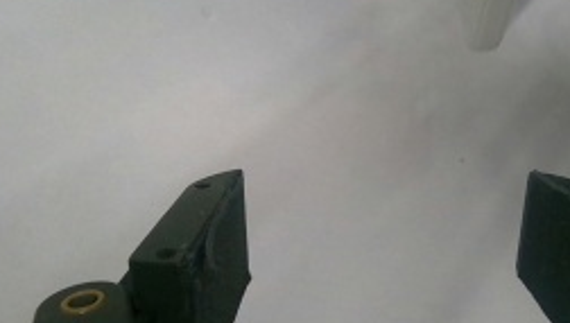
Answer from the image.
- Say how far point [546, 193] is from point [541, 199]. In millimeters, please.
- approx. 3 mm
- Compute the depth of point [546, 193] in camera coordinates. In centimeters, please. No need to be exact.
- approx. 9 cm
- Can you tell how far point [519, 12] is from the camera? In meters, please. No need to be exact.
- approx. 0.31 m
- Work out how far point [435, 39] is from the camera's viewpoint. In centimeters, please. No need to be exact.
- approx. 27 cm
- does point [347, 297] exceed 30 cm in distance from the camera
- no
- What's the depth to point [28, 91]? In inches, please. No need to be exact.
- approx. 7 in
